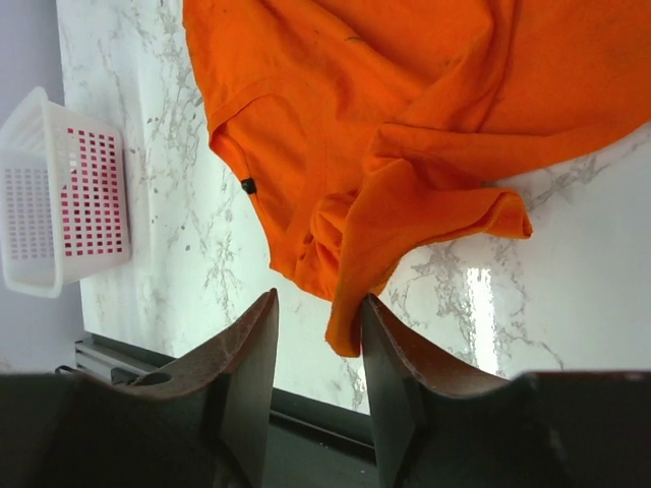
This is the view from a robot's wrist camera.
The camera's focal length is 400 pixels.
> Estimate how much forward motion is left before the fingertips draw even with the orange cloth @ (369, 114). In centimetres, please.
Still 17.0 centimetres.
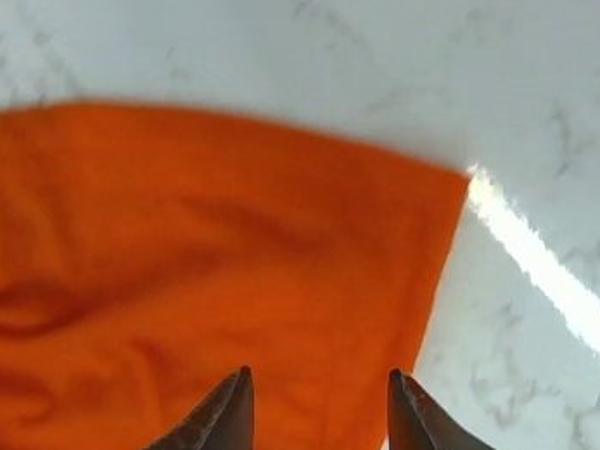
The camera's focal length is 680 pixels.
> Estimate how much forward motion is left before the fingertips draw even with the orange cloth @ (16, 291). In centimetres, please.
Still 4.6 centimetres.
